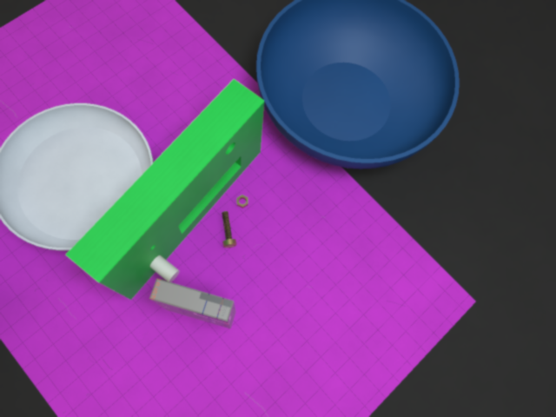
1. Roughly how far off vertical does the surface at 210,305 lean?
around 90 degrees
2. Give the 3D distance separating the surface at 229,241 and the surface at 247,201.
around 4.0 cm
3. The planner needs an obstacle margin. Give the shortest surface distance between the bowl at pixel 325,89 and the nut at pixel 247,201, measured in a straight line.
around 6.0 cm
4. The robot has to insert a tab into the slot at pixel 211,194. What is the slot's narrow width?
around 2.2 cm
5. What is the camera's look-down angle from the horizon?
around 72 degrees
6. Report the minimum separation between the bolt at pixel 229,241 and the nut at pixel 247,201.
around 1.0 cm
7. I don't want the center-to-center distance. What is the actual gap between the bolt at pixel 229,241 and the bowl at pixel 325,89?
around 7.8 cm
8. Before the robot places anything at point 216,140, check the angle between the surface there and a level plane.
around 0 degrees
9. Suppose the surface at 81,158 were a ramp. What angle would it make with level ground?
around 0 degrees
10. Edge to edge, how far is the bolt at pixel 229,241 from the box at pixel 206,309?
around 4.7 cm
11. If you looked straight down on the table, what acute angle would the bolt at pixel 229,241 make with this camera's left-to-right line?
around 80 degrees
